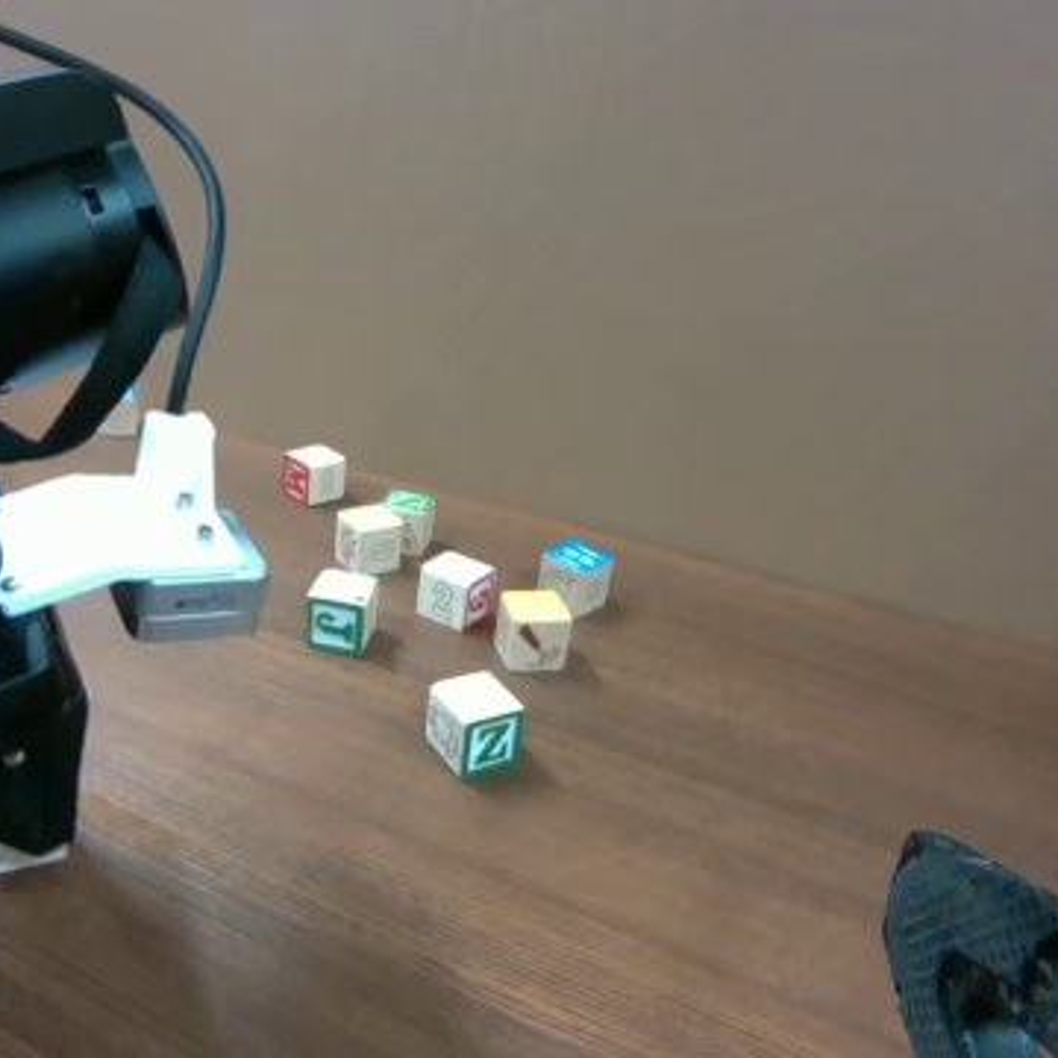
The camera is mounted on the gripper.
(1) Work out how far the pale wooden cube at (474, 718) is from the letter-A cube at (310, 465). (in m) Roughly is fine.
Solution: 0.28
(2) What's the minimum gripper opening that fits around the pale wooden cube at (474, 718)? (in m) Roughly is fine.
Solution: 0.04
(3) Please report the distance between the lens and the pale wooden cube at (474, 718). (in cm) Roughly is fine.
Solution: 39
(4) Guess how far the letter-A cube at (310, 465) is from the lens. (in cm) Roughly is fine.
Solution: 63
